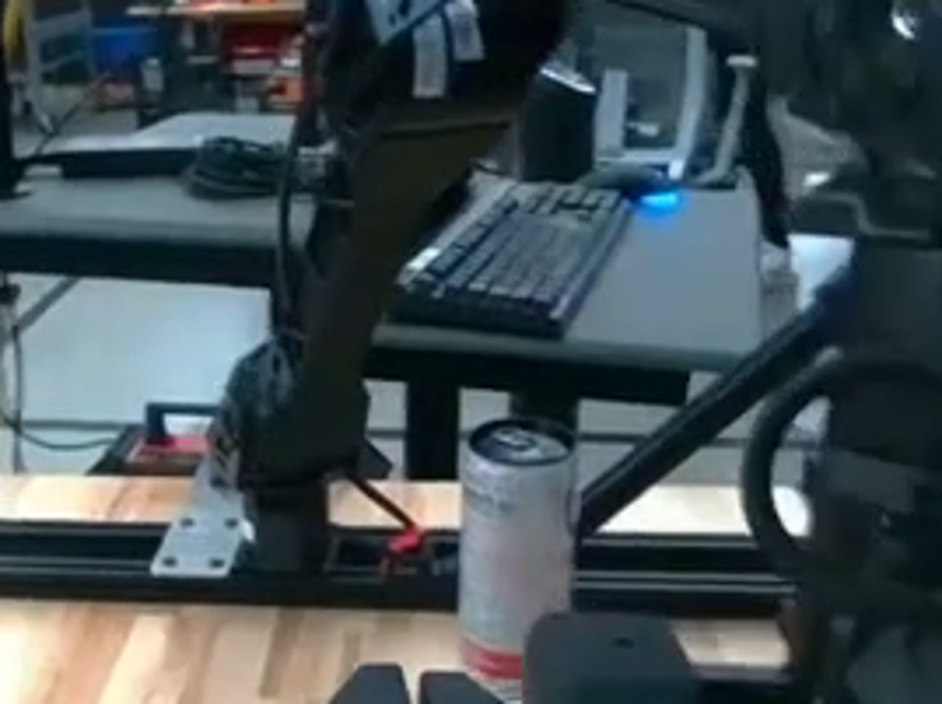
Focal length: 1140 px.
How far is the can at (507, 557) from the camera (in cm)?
56.0
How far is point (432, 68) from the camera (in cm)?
43.1
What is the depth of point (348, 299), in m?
0.564
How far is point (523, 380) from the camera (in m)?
0.959
